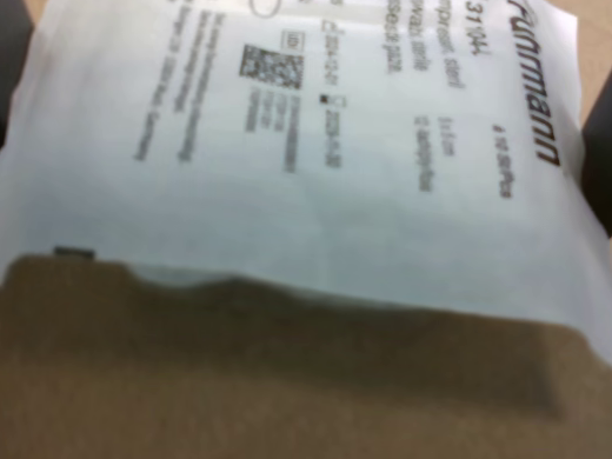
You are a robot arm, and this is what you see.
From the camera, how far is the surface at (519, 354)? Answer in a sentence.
The depth of the surface at (519, 354) is 10.4 cm.

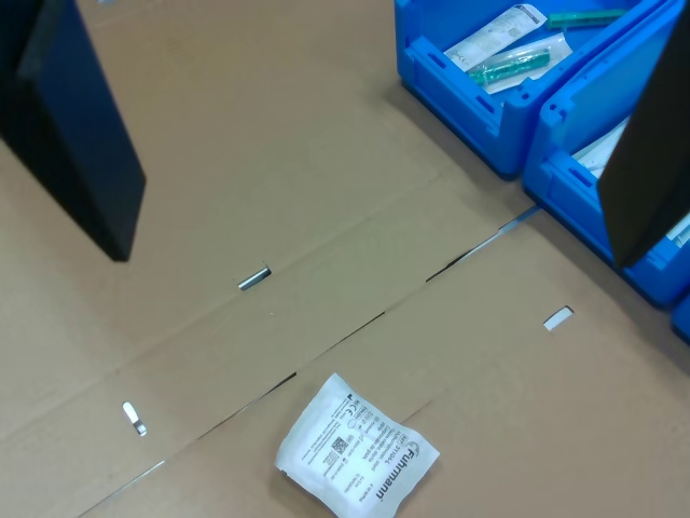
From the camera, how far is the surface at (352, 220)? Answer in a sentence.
The depth of the surface at (352, 220) is 54.1 cm.

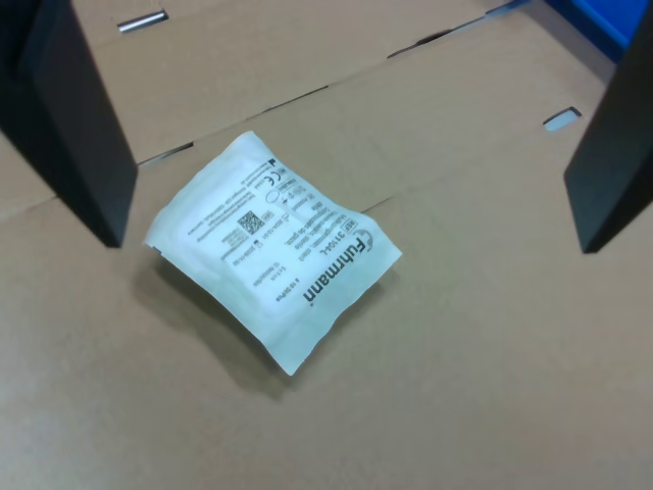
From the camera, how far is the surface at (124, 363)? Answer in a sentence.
The depth of the surface at (124, 363) is 24.2 cm.

